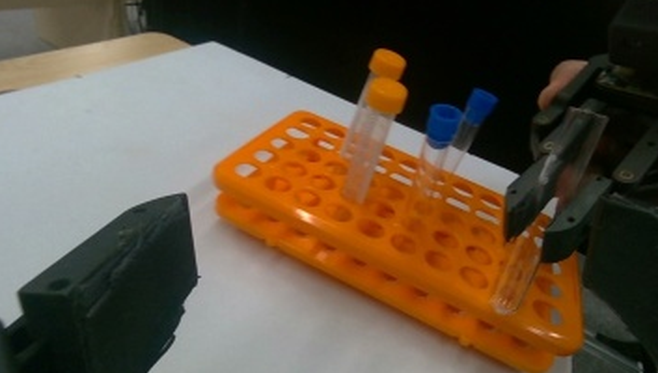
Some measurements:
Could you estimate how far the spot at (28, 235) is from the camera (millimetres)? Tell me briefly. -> From where the picture was taken, the spot at (28, 235) is about 252 millimetres away.
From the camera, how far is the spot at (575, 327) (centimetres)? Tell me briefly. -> The distance between the lens and the spot at (575, 327) is 21.6 centimetres.
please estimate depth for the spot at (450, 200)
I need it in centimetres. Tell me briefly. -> Measured from the camera, the spot at (450, 200) is 30.0 centimetres away.
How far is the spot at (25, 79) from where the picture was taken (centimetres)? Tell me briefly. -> The z-distance from the camera to the spot at (25, 79) is 42.9 centimetres.
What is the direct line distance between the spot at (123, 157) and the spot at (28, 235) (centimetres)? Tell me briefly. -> The spot at (123, 157) and the spot at (28, 235) sit about 9.7 centimetres from each other.
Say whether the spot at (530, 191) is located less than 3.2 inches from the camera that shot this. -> no
